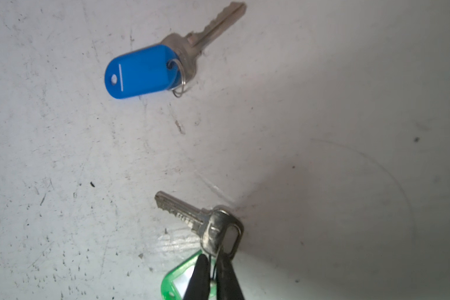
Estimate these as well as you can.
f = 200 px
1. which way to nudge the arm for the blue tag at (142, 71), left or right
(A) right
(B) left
(B) left
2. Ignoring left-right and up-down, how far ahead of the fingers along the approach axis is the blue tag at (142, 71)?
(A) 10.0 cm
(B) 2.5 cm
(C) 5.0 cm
(C) 5.0 cm
